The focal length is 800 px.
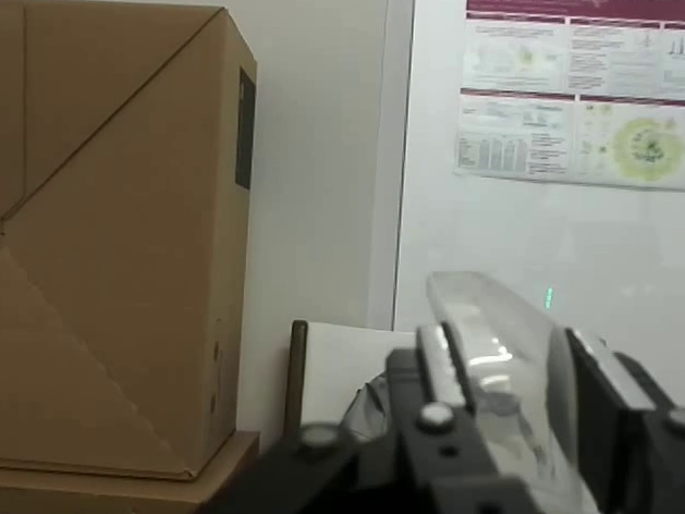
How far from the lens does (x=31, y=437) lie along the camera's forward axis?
1.065m

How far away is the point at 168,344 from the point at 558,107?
77.3cm

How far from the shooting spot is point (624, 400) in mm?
135

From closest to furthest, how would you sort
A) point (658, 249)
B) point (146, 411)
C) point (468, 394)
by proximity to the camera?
1. point (468, 394)
2. point (146, 411)
3. point (658, 249)

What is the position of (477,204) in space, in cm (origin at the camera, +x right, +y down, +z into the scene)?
(23.4, -9.1, 138.1)

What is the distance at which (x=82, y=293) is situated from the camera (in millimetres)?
1075

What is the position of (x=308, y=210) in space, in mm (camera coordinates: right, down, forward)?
(-58, -79, 1386)

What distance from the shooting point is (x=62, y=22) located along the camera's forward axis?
1066 millimetres

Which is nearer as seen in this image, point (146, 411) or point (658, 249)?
point (146, 411)

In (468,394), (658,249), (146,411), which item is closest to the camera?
(468,394)

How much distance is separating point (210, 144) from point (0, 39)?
0.302 m

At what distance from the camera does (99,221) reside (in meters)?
1.078

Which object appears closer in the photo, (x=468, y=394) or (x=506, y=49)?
(x=468, y=394)

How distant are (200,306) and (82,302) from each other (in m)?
0.157

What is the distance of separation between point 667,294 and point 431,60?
0.571 meters

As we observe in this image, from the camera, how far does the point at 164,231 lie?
1.081m

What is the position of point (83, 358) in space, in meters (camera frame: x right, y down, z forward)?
(-0.345, 0.136, 1.068)

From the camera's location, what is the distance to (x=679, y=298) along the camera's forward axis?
135.7 cm

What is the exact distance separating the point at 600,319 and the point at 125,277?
793 millimetres

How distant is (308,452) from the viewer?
0.116 metres

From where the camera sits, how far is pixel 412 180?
1.387 meters

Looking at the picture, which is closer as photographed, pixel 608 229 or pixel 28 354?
pixel 28 354
